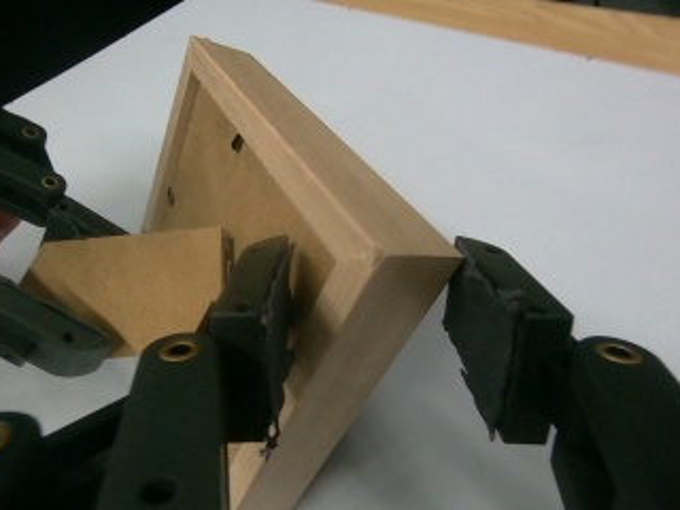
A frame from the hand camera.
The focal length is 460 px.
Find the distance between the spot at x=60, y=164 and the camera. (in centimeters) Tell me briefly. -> The spot at x=60, y=164 has a depth from the camera of 32.0cm.
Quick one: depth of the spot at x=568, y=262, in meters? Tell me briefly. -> The spot at x=568, y=262 sits 0.195m from the camera.
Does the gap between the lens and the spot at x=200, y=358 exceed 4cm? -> Yes
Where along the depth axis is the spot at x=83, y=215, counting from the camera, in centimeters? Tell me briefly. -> The z-distance from the camera to the spot at x=83, y=215 is 15.6cm.
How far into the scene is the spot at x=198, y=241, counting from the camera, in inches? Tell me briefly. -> Seen from the camera, the spot at x=198, y=241 lies at a depth of 5.2in.
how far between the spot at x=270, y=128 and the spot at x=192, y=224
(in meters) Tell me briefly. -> The Euclidean distance from the spot at x=270, y=128 to the spot at x=192, y=224 measures 0.070m.
